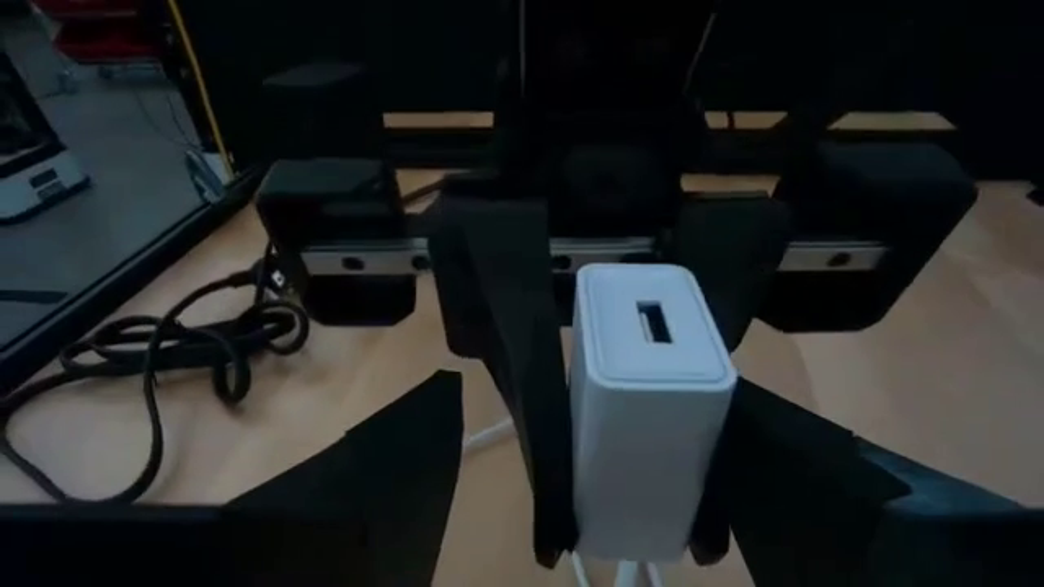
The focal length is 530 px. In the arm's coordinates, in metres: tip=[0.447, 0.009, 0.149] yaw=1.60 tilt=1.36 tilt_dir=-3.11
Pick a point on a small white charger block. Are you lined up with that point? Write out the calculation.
Small white charger block: at (654, 372)
Going straight down, the gripper lands at: (575, 390)
Gap right in the picture ≈ 0.010 m
Gap up in the picture ≈ -0.020 m (measured in the arm's xy plane; from this camera angle, the point appears above the landing spot)
Picture right, in the arm's axes = (cos(yaw), sin(yaw)) = (cos(1.60), sin(1.60)) = (-0.029, 1.000)
Picture up, in the arm's axes = (-sin(yaw), cos(yaw)) = (-1.000, -0.029)
Move = gap right · picture right + gap up · picture up = 0.010 · (-0.029, 1.000) + (-0.020) · (-1.000, -0.029) = (0.020, 0.011) m
Target = tip + move = (0.447, 0.009) + (0.020, 0.011) = (0.467, 0.020) m
Length of the move = √(0.020² + 0.011²) = 0.023 m
Lined up (within 0.02 m)? 0.023 ≥ 0.02, so no
